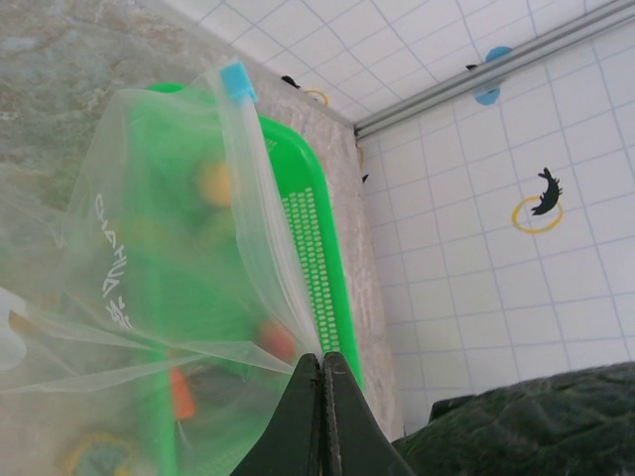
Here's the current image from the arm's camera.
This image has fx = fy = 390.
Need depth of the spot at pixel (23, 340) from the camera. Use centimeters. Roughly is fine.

About 29 cm.

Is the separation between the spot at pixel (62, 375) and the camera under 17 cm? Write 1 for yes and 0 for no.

0

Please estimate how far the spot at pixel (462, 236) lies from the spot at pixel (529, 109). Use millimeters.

I'd say 261 mm.

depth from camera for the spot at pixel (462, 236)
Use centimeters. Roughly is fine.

Around 76 cm.

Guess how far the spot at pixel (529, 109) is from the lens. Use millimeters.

Roughly 710 mm.

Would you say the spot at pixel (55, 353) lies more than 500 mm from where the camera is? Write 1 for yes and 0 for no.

0

